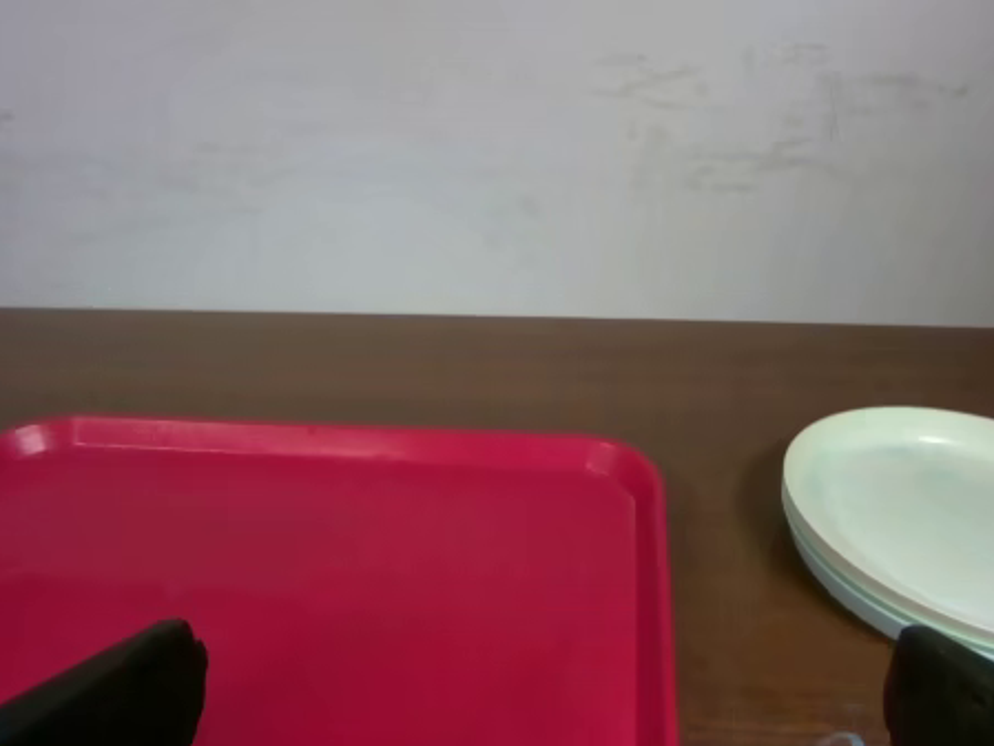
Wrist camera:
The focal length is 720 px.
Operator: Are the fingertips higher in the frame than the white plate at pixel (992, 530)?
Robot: no
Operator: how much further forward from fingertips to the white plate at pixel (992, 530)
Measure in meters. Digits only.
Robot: 0.232
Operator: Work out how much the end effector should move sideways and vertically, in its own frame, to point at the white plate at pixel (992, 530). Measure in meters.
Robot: right 0.229, then down 0.142
